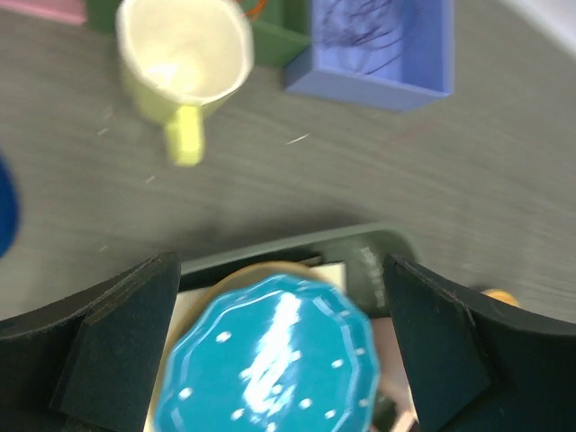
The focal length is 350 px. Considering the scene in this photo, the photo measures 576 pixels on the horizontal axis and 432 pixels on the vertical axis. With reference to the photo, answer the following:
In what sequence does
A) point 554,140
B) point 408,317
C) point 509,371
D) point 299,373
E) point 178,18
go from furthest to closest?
point 554,140 > point 299,373 > point 178,18 > point 408,317 > point 509,371

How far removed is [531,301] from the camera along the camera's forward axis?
56.2cm

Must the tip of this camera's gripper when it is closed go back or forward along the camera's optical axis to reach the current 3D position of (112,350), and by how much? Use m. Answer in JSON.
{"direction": "back", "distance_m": 0.057}

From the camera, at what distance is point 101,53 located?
0.994 ft

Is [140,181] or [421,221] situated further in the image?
[421,221]

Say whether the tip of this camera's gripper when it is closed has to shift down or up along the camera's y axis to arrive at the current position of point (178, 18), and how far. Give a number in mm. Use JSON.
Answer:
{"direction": "up", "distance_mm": 149}

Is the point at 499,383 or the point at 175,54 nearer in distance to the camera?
the point at 499,383

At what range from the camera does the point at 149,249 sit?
1.047 ft

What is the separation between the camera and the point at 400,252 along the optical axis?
390 mm

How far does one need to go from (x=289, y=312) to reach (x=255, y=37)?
243mm

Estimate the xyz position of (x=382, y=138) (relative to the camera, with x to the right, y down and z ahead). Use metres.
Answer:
(0.116, -0.098, 0.435)

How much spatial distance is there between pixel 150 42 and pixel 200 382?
0.246 m

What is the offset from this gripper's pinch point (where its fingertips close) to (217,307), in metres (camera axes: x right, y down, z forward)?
(-0.051, 0.050, 0.120)

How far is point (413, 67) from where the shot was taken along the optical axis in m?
0.422

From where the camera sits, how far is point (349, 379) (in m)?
0.330

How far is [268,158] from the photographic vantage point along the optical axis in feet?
1.214

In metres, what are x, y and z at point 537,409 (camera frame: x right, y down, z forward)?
(0.045, 0.035, 0.063)

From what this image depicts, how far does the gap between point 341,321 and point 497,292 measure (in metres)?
0.296

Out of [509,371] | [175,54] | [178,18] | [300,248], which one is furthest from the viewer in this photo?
[300,248]

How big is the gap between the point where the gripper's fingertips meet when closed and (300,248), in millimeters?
192

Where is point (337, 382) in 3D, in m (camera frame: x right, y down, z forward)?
(0.046, 0.152, 0.327)

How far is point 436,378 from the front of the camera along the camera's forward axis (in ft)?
0.325

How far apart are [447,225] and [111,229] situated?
1.350 ft

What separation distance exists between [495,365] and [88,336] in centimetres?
8.9

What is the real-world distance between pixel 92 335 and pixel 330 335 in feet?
0.871

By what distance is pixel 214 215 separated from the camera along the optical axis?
13.58 inches
